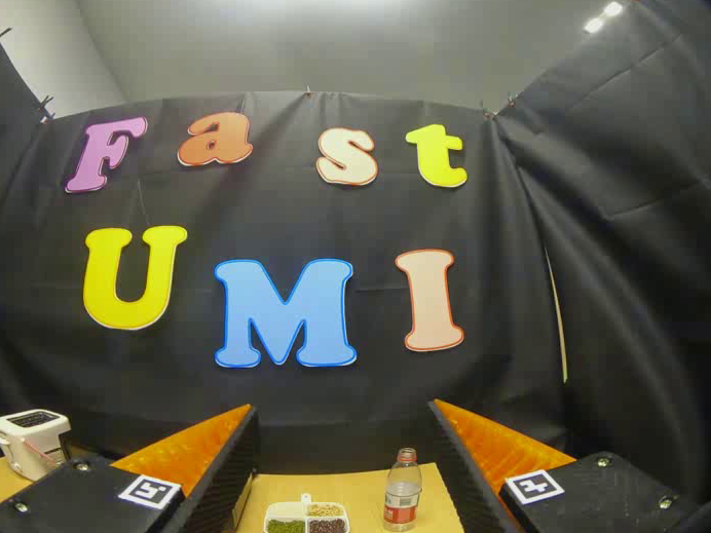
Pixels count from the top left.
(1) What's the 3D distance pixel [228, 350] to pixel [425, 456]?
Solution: ~0.661 m
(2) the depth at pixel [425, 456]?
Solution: ~0.789 m
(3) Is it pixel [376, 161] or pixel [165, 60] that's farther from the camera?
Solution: Pixel [165, 60]
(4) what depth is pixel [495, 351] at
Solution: ~0.916 m
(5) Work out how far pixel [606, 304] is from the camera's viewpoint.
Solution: ~0.710 m
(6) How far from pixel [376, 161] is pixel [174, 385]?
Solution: ~1.031 m
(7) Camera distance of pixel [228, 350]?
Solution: ~0.802 m
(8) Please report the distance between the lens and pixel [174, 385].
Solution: ~0.746 m
